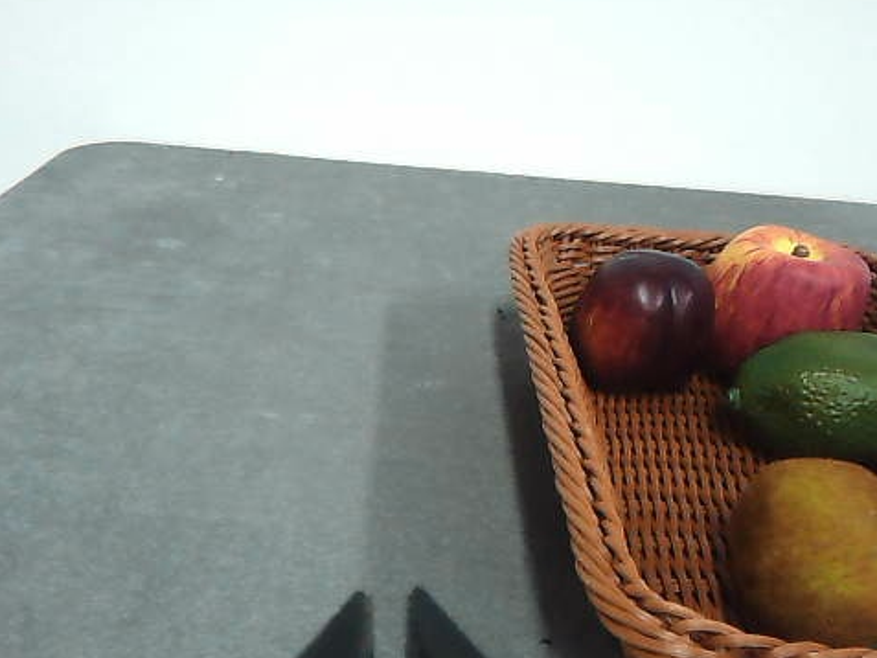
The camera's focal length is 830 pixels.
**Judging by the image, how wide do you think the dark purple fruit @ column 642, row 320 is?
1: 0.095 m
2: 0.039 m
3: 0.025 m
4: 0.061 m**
4

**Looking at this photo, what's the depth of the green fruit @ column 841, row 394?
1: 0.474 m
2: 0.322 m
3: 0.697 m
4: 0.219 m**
2

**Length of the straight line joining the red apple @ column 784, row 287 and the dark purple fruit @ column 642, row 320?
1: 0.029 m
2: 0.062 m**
2

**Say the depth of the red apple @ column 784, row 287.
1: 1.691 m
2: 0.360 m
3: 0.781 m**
2

